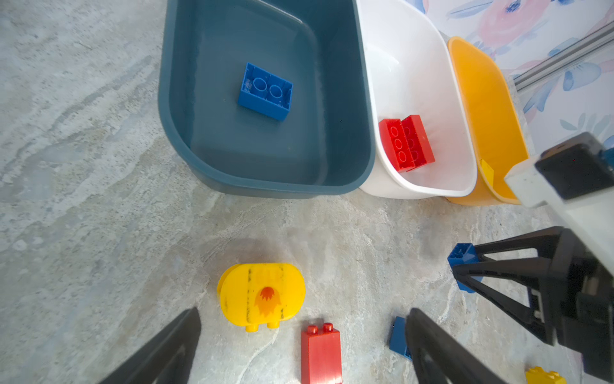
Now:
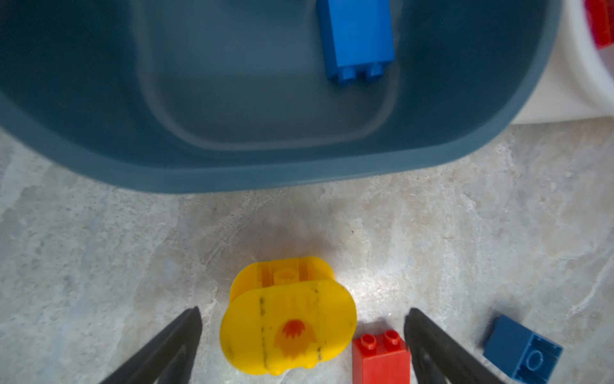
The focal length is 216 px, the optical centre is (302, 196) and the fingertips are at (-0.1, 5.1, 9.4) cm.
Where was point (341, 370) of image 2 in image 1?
[292, 359]
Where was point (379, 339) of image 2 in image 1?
[319, 327]
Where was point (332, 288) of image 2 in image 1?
[291, 268]
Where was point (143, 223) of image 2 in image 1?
[166, 228]
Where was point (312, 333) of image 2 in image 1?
[278, 298]
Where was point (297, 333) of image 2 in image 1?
[269, 297]
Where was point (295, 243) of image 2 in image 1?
[265, 252]
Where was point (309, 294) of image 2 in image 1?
[278, 270]
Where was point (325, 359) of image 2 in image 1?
[285, 319]
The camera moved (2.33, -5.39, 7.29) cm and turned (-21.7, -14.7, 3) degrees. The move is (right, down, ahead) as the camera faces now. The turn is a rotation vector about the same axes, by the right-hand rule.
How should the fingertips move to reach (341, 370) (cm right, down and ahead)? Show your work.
Same point in image 1: (292, 359)
Lens distortion: small
Corrected for the turn = (292, 359) rotated by (21.7, 14.7, -3) degrees = (351, 256)
Shift in y = 256 - 370 = -114 px
Pixels from centre = 256 - 196 = 60 px
Depth = (focal length × move down - pixels from centre × move ahead) / shift = (216 × (-5.39) - 60 × 7.29) / (-114) = (-1164.24 - 437.4) / (-114) = -1601.64 / (-114) = 14.0 cm
Right of the camera ≈ 2.6 cm
Down from the camera ≈ 10.5 cm
From the fingertips = (right, down, depth) - fingertips = (2.6, 10.5, 14.0) - (-0.1, 5.1, 9.4) = (2.7, 5.4, 4.6) cm
Between the fingers? no
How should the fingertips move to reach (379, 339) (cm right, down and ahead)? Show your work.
Same point in image 1: (319, 327)
Lens distortion: small
Corrected for the turn = (319, 327) rotated by (21.7, 14.7, -3) degrees = (376, 234)
Shift in y = 234 - 339 = -105 px
Pixels from centre = 234 - 196 = 38 px
Depth = (focal length × move down - pixels from centre × move ahead) / shift = (216 × (-5.39) - 38 × 7.29) / (-105) = (-1164.24 - 277.02) / (-105) = -1441.26 / (-105) = 13.7 cm
Right of the camera ≈ 4.9 cm
Down from the camera ≈ 8.5 cm
From the fingertips = (right, down, depth) - fingertips = (4.9, 8.5, 13.7) - (-0.1, 5.1, 9.4) = (5.0, 3.4, 4.3) cm
Between the fingers? no
